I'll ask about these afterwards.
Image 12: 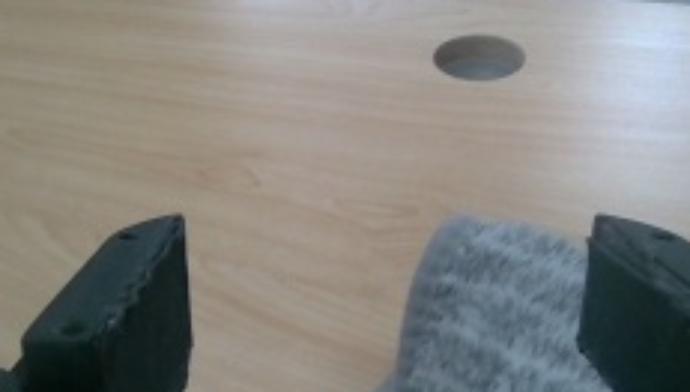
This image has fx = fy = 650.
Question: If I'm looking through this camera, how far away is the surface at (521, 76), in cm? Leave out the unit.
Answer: 34.6

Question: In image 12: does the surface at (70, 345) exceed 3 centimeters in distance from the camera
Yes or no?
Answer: Yes

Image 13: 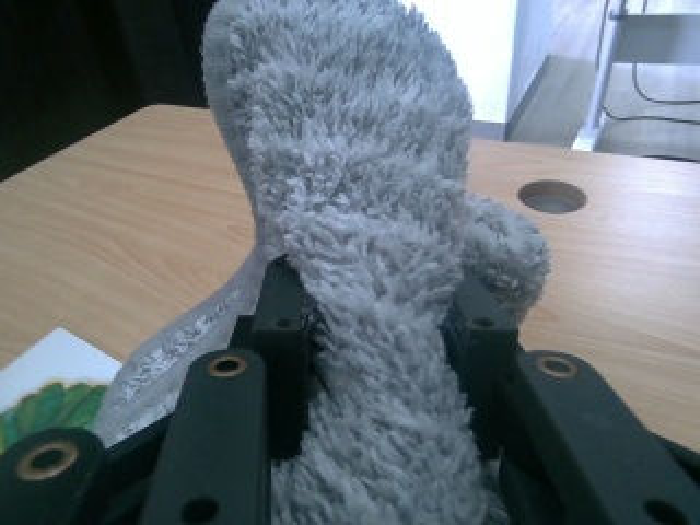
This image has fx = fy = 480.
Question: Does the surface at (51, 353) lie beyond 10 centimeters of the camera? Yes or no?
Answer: Yes

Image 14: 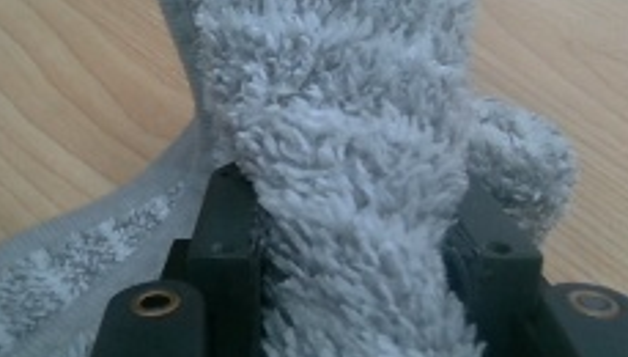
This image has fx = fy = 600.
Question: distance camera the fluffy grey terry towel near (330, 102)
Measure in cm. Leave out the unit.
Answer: 8.8

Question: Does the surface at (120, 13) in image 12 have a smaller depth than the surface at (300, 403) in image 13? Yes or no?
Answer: No

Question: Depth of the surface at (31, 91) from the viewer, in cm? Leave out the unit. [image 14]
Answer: 19.2

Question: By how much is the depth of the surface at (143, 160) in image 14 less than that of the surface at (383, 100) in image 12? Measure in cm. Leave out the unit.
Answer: 16.9

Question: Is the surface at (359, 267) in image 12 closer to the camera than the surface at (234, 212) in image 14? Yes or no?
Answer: No

